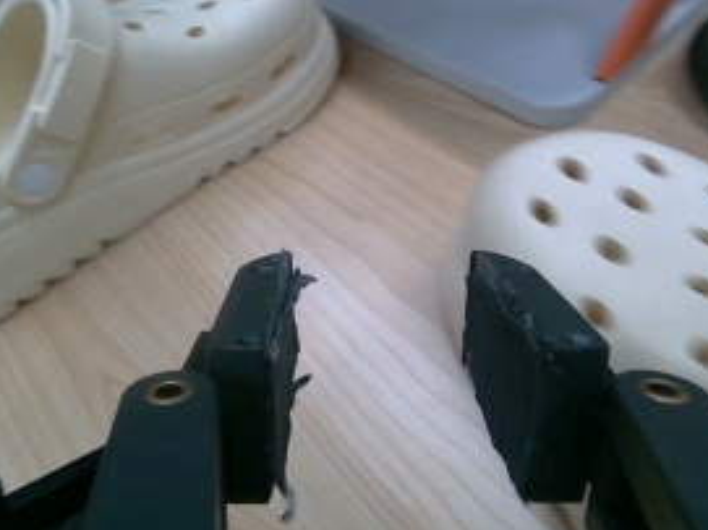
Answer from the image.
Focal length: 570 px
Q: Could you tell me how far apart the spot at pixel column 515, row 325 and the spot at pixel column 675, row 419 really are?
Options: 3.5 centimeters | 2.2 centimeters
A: 2.2 centimeters
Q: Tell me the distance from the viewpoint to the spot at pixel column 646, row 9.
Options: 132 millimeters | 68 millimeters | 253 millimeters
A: 253 millimeters
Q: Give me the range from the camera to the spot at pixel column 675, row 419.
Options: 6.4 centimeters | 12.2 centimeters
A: 6.4 centimeters
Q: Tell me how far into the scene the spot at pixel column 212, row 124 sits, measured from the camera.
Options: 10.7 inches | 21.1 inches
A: 10.7 inches
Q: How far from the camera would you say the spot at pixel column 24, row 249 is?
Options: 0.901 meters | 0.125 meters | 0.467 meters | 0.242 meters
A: 0.242 meters
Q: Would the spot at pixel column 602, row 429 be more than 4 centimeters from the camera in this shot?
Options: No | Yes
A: Yes
